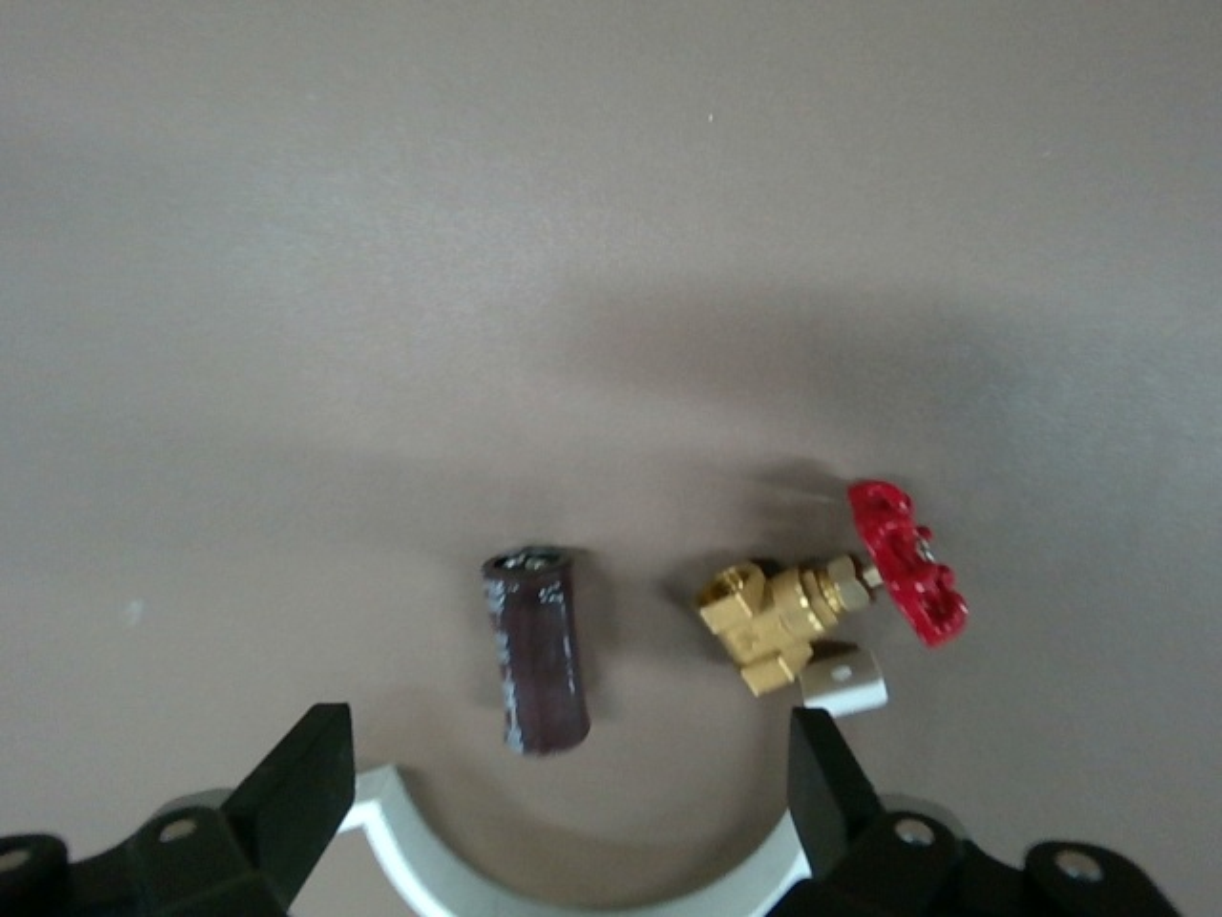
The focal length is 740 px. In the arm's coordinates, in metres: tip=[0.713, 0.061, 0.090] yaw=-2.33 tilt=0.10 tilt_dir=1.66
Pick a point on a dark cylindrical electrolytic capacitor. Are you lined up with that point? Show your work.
Dark cylindrical electrolytic capacitor: at (539, 650)
Spot straight below the gripper: (604, 605)
Gap right in the picture ~ -0.018 m
Gap up in the picture ~ -0.004 m
Picture right, in the arm's axes = (cos(yaw), sin(yaw)) = (cos(-2.33), sin(-2.33)) = (-0.688, -0.725)
Picture up, in the arm's axes = (-sin(yaw), cos(yaw)) = (0.725, -0.688)
Move = gap right * picture right + gap up * picture up = -0.018 * (-0.688, -0.725) + (-0.004) * (0.725, -0.688) = (0.009, 0.016) m
Goal = tip + move = (0.713, 0.061) + (0.009, 0.016) = (0.722, 0.077) m
Length of the move = sqrt(0.009**2 + 0.016**2) = 0.018 m
Lined up (within 0.02 m)? 0.018 < 0.02, so yes
